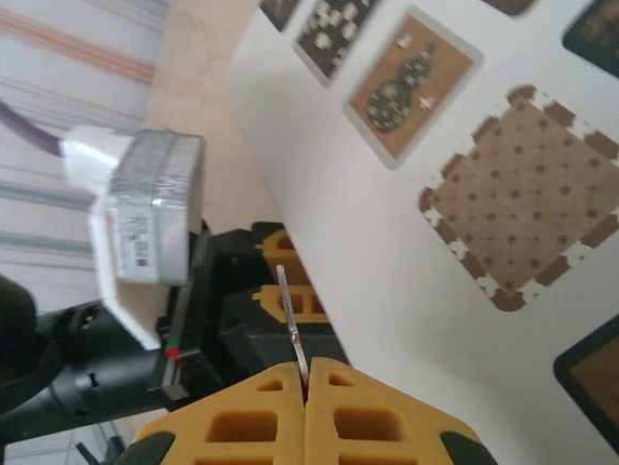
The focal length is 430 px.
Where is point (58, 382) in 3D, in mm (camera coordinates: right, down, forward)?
(-106, 63, 178)

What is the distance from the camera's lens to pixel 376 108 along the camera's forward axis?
0.14 m

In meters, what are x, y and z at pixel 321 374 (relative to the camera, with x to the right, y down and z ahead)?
(0.002, 0.028, 0.084)

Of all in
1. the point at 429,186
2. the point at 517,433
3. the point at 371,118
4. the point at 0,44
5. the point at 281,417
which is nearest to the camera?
the point at 281,417

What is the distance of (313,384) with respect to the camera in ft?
0.26

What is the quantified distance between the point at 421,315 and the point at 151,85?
70.1 centimetres

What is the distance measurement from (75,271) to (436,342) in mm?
701

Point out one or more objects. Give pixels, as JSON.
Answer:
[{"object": "key", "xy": [290, 324]}]

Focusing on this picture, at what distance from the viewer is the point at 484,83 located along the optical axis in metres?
0.11

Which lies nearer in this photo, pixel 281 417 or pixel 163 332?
pixel 281 417

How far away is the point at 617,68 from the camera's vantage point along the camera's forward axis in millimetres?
87

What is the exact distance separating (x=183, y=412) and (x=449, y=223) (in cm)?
7.7

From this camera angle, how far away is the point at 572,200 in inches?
3.55

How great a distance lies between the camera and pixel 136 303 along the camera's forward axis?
0.508 ft

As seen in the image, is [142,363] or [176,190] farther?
[142,363]

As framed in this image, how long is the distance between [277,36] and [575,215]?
15.3 centimetres

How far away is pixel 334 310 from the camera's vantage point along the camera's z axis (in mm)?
142

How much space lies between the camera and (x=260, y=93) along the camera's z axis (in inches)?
7.86
